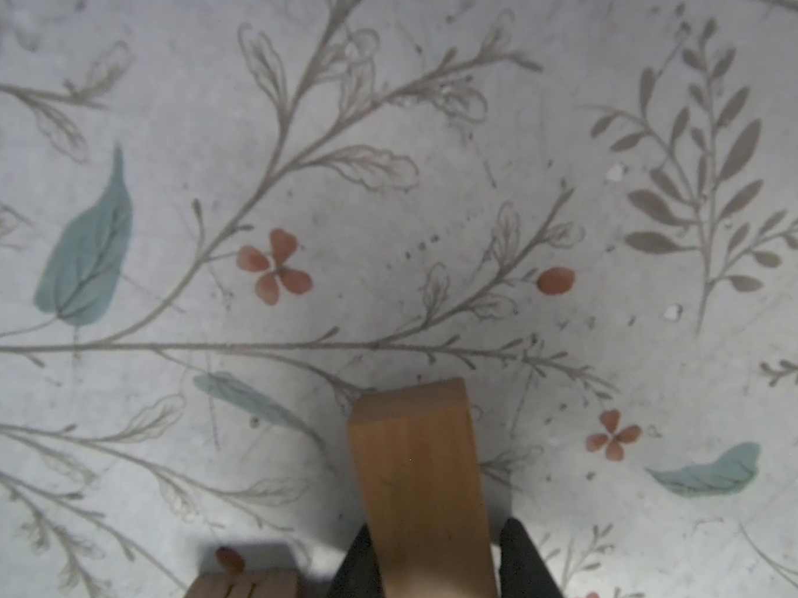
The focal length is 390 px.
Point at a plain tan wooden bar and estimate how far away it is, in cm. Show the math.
Location: (412, 445)
Edges: (372, 540), (487, 522)
Apparent size = √((487 - 372)² + (540 - 522)²) = 116 px
Physical size ≈ 2.3 cm
Distance = focal length × physical size / apparent size = 390 × 2.3 / 116 = 7.7 cm
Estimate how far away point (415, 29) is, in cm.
7.0
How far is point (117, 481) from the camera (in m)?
0.088
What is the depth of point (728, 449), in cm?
9.4
